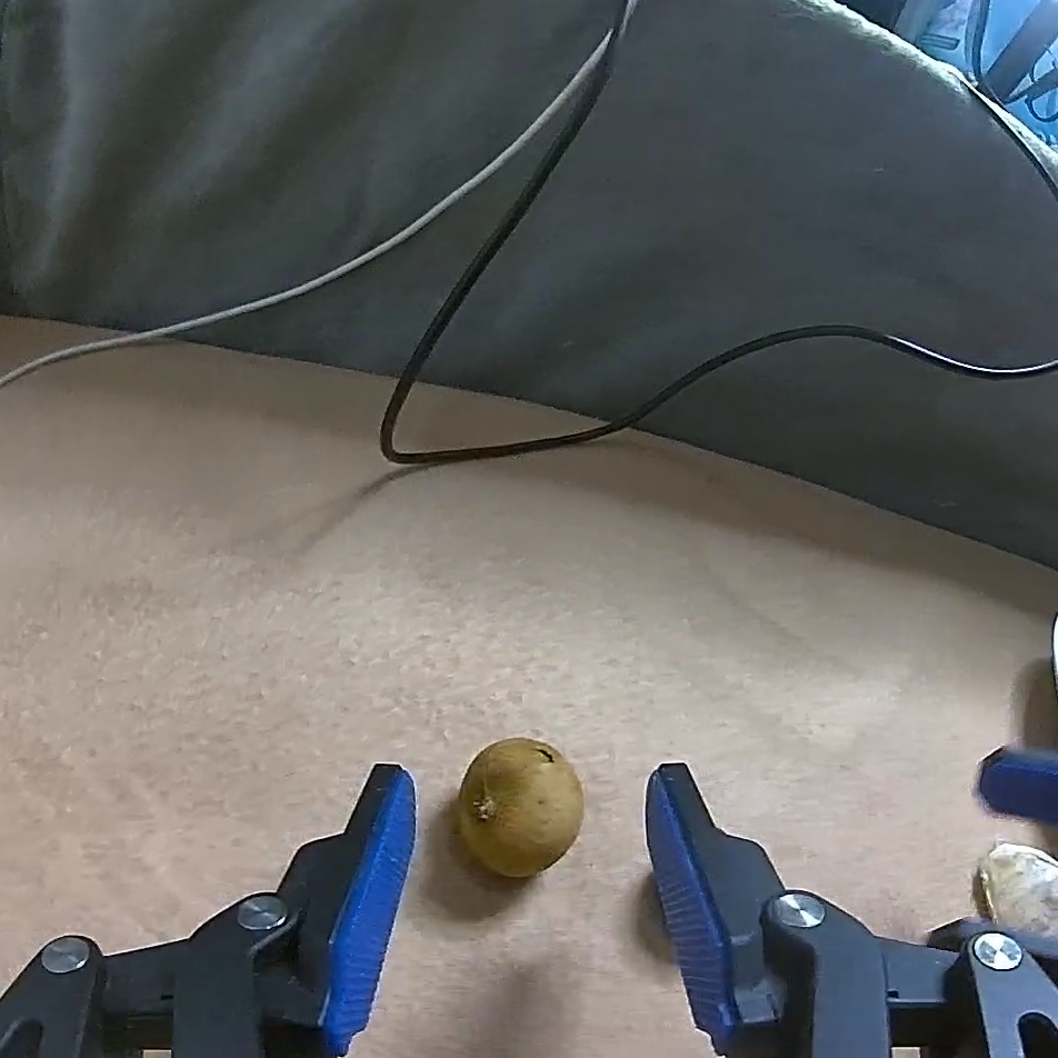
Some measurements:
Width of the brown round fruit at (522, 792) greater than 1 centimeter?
yes
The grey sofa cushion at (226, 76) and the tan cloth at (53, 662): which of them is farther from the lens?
the grey sofa cushion
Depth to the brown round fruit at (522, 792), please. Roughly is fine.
~13 centimeters
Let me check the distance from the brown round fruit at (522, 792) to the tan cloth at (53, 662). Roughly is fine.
~11 centimeters
